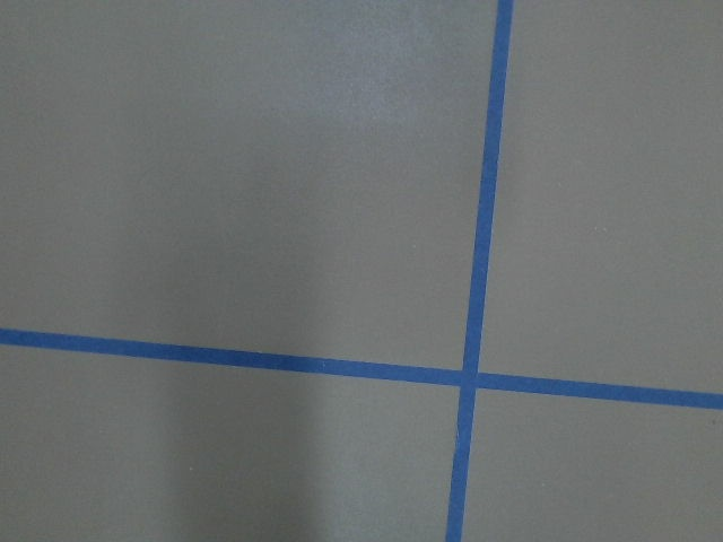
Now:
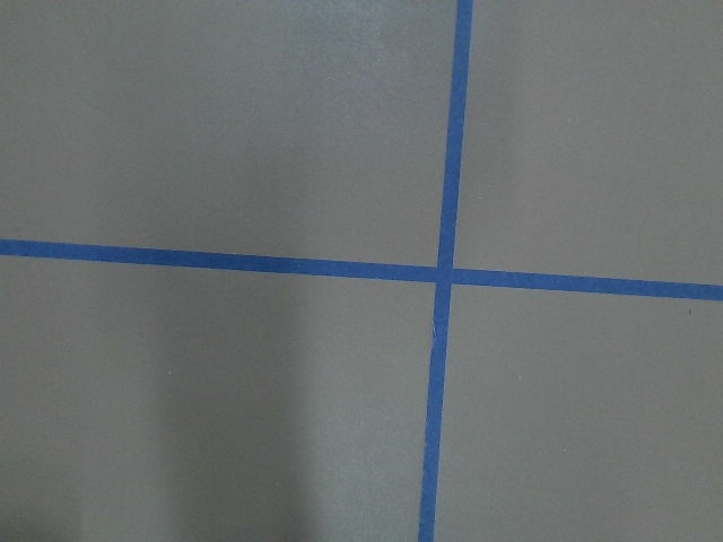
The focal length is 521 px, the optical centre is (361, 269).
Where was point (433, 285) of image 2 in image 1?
[457, 388]
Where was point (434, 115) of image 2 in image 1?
[464, 219]
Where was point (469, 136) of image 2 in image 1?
[498, 240]
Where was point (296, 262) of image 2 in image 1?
[320, 362]
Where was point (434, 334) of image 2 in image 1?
[457, 439]
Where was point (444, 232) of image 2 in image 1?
[470, 335]
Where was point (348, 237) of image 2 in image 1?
[373, 338]
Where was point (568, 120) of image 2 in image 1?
[597, 227]
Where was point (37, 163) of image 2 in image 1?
[61, 254]
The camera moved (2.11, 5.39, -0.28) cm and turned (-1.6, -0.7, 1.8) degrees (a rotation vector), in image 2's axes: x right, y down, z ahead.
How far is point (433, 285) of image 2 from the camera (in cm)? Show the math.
Same point in image 1: (457, 388)
Lens distortion: small
Corrected for the turn = (457, 388) rotated by (1.6, 0.7, -1.8) degrees = (466, 370)
Disparity in y = 370 - 285 = 85 px
Pixels from centre = 370 - 269 = 101 px
Depth = (focal length × move down - pixels from centre × move ahead) / disparity = (521 × 5.39 - 101 × (-0.28)) / 85 = (2808.19 - (-28.28)) / 85 = 2836.47 / 85 = 33.4 cm
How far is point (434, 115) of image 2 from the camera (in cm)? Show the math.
Same point in image 1: (464, 219)
Lens distortion: small
Corrected for the turn = (464, 219) rotated by (1.6, 0.7, -1.8) degrees = (469, 201)
Disparity in y = 201 - 115 = 86 px
Pixels from centre = 201 - 269 = -68 px
Depth = (focal length × move down - pixels from centre × move ahead) / disparity = (521 × 5.39 - (-68) × (-0.28)) / 86 = (2808.19 - 19.04) / 86 = 2789.15 / 86 = 32.4 cm
